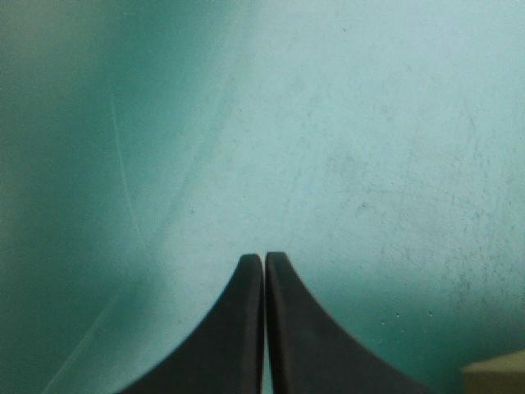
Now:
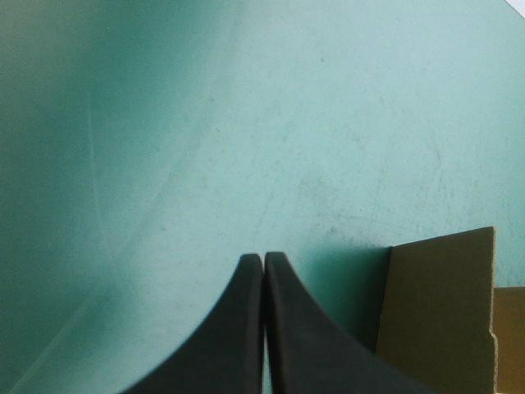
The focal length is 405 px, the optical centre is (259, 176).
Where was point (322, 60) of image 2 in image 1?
[344, 30]
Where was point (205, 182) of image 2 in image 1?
[231, 163]
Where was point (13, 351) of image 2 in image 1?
[56, 336]
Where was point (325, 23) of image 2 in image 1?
out of view
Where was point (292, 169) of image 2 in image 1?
[318, 145]
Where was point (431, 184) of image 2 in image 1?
[466, 152]
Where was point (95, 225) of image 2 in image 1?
[126, 211]
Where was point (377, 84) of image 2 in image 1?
[404, 51]
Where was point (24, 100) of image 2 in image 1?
[48, 91]
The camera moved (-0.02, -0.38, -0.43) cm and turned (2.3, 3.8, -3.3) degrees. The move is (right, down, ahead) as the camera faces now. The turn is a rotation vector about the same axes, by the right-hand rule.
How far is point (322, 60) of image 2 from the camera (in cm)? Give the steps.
In image 1: (344, 30)
Lens distortion: small
With the camera's turn undone = (344, 30) rotated by (-2.3, -3.8, 3.3) degrees = (323, 54)
Parallax in y = 54 - 60 = -6 px, too small to triangulate
Estimated depth ≈ 35.6 cm
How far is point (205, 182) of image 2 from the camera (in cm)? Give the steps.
In image 1: (231, 163)
Lens distortion: small
With the camera's turn undone = (231, 163) rotated by (-2.3, -3.8, 3.3) degrees = (204, 177)
Parallax in y = 177 - 182 = -5 px, too small to triangulate
Estimated depth ≈ 27.8 cm
